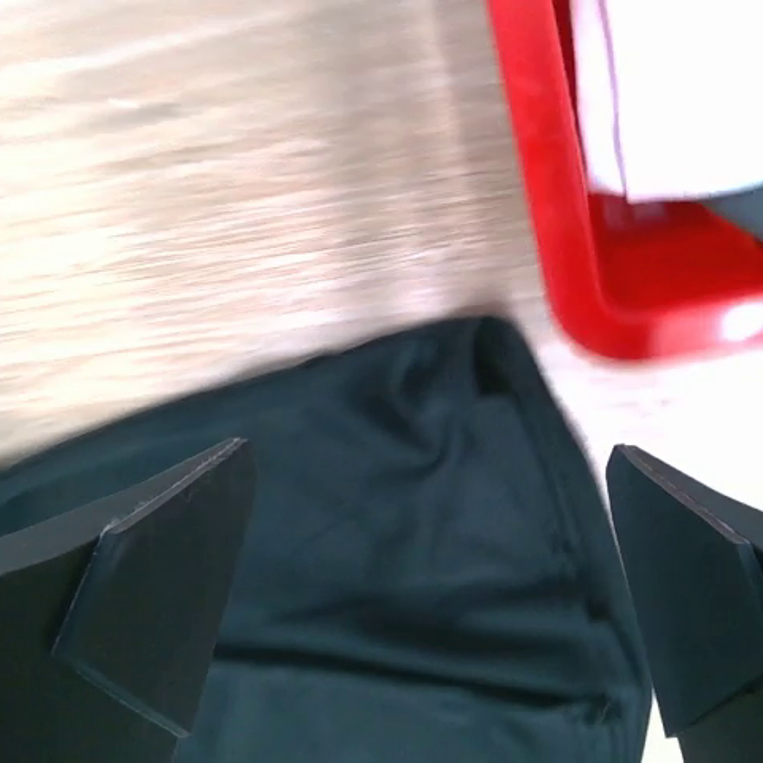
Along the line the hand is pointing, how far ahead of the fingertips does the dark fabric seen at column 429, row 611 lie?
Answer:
about 1.8 cm
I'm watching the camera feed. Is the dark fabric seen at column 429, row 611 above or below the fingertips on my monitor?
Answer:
below
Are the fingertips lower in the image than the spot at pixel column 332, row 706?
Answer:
no
